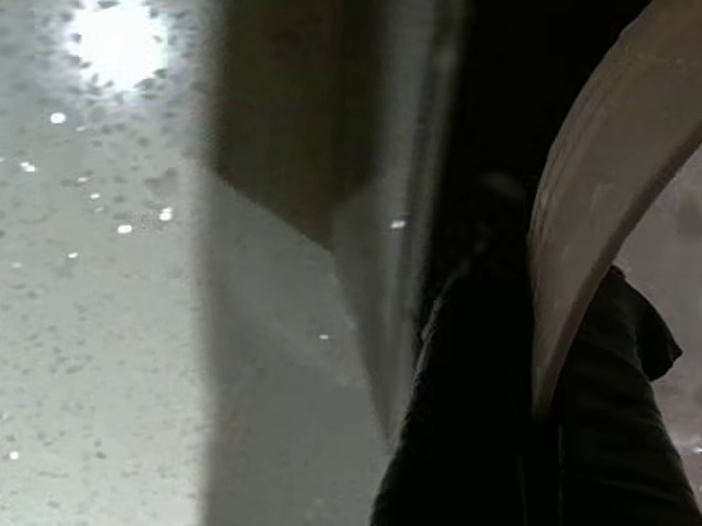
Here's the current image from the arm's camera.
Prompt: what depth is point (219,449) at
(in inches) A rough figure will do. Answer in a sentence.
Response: Looking through the camera, point (219,449) is about 14 in away.

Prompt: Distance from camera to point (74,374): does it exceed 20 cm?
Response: yep

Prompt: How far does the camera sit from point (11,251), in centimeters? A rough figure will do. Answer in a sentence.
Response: The estimated depth of point (11,251) from the camera is 30 cm.

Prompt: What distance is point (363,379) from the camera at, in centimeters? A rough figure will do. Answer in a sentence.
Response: Point (363,379) sits 35 cm from the camera.

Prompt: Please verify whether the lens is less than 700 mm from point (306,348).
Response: yep

